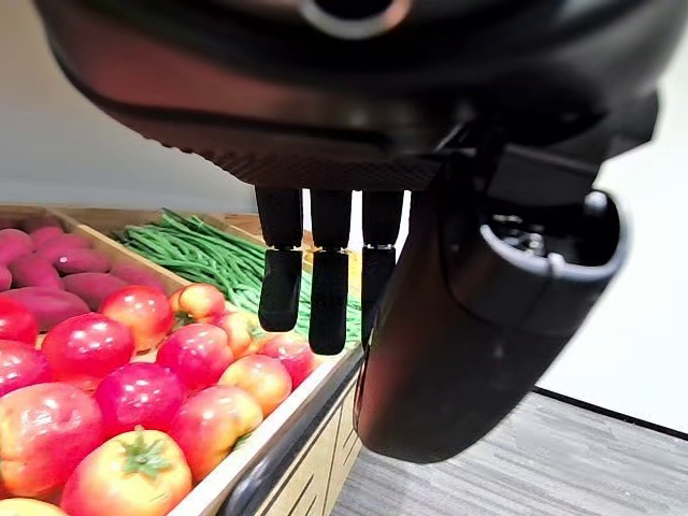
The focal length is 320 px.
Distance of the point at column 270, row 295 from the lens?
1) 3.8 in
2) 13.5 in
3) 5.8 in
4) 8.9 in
3) 5.8 in
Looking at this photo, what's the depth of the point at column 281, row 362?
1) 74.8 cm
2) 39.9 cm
2) 39.9 cm
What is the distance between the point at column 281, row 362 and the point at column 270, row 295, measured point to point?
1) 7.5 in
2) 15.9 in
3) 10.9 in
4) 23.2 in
3) 10.9 in
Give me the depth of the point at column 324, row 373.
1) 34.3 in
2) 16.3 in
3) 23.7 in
2) 16.3 in
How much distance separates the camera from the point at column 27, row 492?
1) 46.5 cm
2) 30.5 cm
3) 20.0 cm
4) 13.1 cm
3) 20.0 cm
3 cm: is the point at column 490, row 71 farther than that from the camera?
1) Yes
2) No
1) Yes
